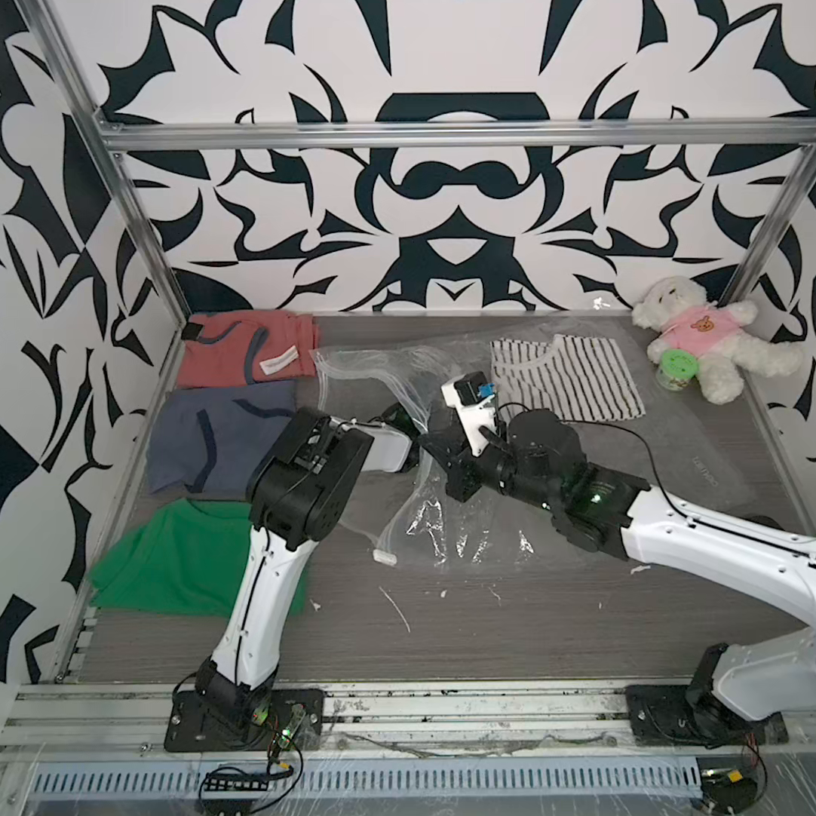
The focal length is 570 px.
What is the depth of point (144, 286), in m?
1.12
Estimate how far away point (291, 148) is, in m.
0.98
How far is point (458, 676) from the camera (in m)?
0.79
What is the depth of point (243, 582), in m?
0.63
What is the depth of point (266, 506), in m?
0.60
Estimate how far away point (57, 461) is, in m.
0.87
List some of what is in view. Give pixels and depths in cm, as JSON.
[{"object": "red tank top", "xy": [255, 347], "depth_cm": 111.7}, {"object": "blue tank top", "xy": [204, 441], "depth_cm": 99.8}, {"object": "white teddy bear pink shirt", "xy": [720, 342], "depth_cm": 107.7}, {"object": "green lidded small tub", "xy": [676, 371], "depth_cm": 107.6}]
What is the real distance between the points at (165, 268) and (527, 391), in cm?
75.8
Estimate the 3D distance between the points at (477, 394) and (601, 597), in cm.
43.3
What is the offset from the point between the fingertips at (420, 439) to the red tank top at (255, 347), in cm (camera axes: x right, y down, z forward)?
-33.0, -13.7, 36.8
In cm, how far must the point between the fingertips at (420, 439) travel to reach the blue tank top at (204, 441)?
45.7
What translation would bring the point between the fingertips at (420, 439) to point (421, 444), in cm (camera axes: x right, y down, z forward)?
0.2, 0.6, -0.5
